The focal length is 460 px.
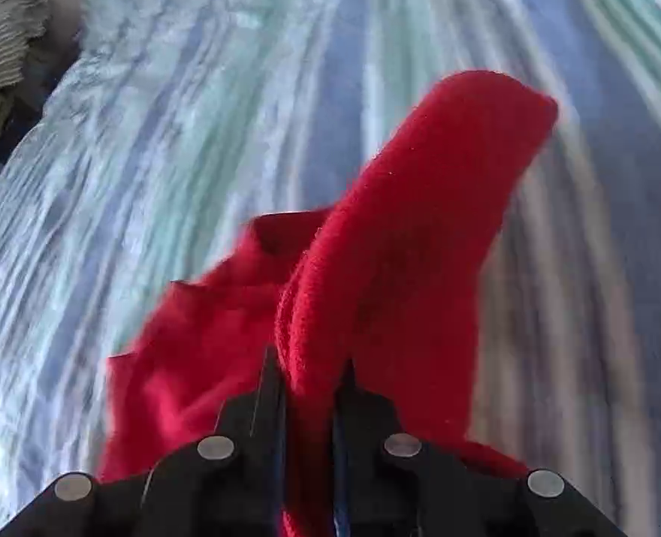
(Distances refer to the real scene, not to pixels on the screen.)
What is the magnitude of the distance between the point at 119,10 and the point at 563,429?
1.45 metres

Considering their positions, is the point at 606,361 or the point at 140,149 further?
the point at 140,149

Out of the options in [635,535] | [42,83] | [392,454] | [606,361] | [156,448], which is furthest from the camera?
[42,83]

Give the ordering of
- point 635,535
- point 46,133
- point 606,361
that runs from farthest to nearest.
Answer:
1. point 46,133
2. point 606,361
3. point 635,535

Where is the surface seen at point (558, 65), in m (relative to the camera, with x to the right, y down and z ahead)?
(0.156, -0.133, 0.263)

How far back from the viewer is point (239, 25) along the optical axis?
2.070 feet

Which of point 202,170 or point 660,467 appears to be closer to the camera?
point 660,467

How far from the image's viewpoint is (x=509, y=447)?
0.592 feet

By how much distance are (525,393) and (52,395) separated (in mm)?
409

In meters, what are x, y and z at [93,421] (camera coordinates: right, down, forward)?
(-0.195, 0.131, 0.335)

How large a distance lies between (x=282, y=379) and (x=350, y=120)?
0.28m

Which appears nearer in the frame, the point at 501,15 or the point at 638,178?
the point at 638,178

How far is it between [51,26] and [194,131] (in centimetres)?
192.9

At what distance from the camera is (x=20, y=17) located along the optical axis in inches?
56.54

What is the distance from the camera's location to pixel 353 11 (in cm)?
45.4

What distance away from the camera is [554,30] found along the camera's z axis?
0.919 ft

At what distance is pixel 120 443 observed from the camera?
0.887 ft

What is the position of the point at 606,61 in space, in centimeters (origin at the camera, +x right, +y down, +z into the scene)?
(18.5, -13.2, 24.4)

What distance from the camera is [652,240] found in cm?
18.6

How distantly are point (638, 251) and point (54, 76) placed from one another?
2227 mm

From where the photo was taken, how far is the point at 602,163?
0.22 m

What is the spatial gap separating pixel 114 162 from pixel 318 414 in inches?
23.38

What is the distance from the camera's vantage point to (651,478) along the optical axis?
142mm
